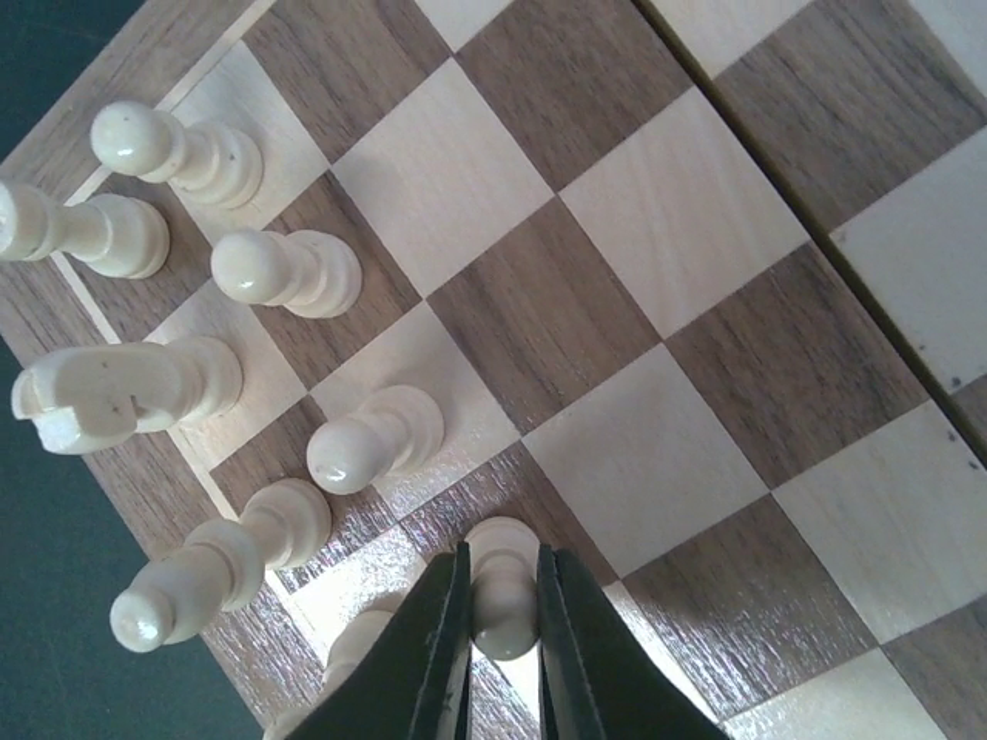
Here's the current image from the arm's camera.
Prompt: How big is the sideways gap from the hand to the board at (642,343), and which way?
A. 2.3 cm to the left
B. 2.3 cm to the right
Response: B. 2.3 cm to the right

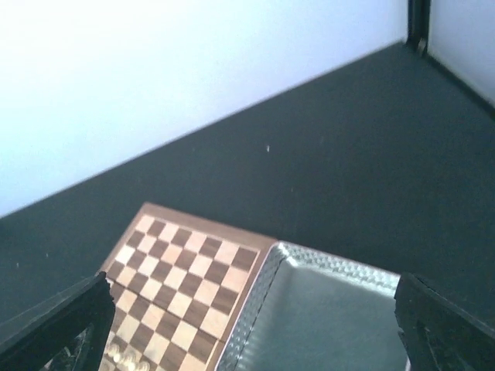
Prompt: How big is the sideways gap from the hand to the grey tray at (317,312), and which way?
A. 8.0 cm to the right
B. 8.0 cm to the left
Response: A. 8.0 cm to the right

